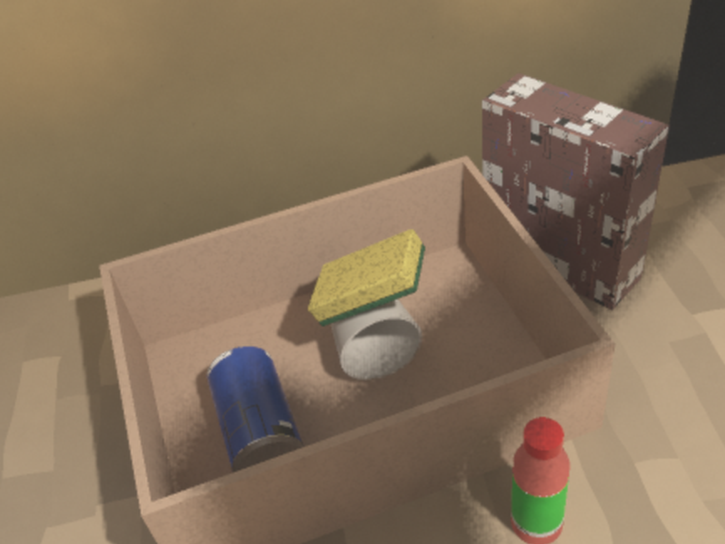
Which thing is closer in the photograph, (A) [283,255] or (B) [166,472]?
(B) [166,472]

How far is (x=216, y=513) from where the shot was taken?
635 millimetres

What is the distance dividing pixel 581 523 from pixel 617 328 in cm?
23.1

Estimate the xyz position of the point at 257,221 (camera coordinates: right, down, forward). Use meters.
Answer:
(-0.108, -0.052, 0.842)

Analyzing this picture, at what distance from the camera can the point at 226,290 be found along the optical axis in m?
0.883

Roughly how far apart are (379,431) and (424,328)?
0.796 feet

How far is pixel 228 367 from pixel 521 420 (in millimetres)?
277

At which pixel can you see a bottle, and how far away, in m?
(539, 482), 0.614 m

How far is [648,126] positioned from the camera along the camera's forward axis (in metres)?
0.751

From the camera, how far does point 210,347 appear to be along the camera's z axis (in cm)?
88.2

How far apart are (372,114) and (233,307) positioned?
39.8cm

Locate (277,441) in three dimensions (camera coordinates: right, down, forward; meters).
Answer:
(-0.074, 0.147, 0.710)

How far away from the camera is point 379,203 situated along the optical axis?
87.6cm

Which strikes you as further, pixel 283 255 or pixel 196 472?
pixel 283 255

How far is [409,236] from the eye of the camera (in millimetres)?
760

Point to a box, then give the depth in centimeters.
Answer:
(576, 179), 78.6 centimeters

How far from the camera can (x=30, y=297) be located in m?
0.977

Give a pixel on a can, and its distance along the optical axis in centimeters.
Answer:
(251, 407), 73.2 centimeters

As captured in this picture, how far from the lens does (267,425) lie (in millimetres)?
717

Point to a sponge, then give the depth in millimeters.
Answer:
[369, 278], 743 millimeters

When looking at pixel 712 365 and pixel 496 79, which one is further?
pixel 496 79
